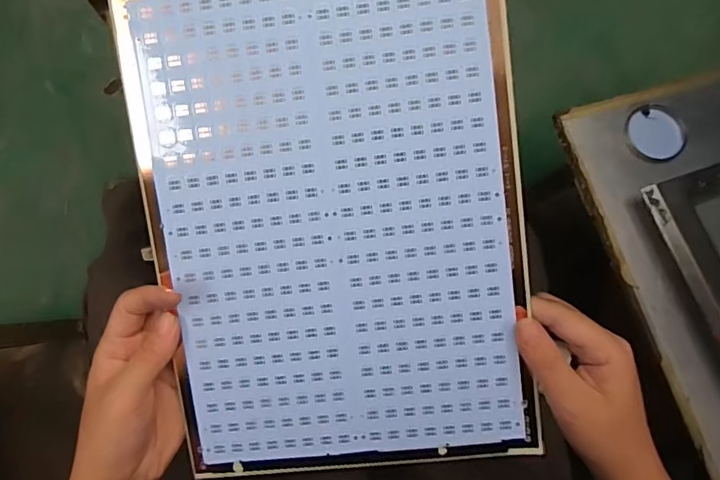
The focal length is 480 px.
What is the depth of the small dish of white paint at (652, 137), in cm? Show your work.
Endpoints: (625, 133), (685, 133)
Physical size ≈ 6.2 cm
Apparent size = 685 - 625 = 60 px
Depth = focal length * physical size / apparent size = 480 * 6.2 / 60 = 49.6 cm
